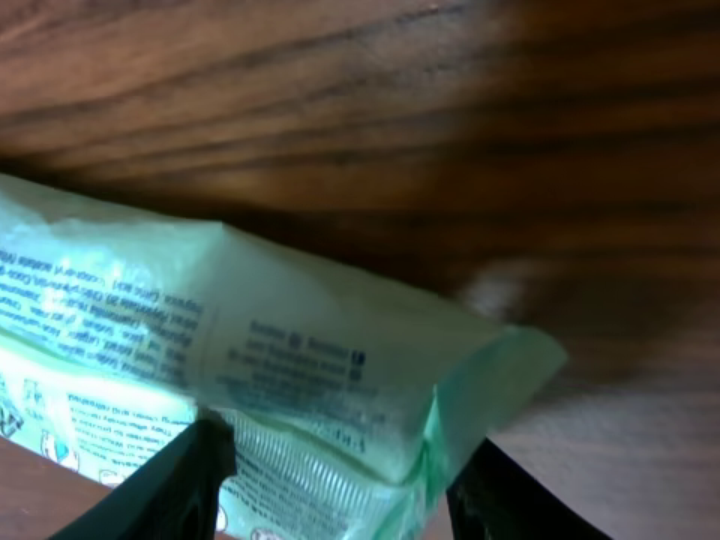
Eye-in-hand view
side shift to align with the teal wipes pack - left: 4 centimetres
